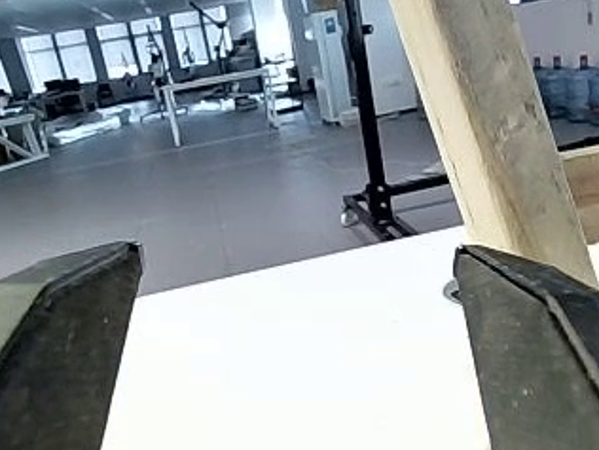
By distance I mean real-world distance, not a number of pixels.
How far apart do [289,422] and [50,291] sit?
0.817 feet

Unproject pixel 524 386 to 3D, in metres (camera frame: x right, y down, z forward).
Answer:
(0.029, 0.021, 0.074)

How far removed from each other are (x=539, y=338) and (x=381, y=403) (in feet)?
0.805

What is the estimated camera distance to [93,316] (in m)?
0.081

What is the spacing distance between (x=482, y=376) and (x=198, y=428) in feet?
0.818

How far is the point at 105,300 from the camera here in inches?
3.33

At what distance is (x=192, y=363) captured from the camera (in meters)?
0.373

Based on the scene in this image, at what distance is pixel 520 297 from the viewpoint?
0.074m

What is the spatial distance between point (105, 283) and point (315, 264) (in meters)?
0.406

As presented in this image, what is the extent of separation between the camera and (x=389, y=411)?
0.967 feet

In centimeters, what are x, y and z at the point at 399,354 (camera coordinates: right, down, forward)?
(5.9, 7.6, 34.1)

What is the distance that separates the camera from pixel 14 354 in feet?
0.206

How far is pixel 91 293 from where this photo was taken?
80 millimetres

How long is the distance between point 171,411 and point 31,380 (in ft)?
0.922

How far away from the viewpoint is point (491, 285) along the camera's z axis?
8.3 centimetres

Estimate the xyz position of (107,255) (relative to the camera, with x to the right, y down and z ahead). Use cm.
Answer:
(-2.9, 0.5, 8.7)

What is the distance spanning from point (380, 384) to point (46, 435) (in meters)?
0.266

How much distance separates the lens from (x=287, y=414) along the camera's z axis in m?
0.306
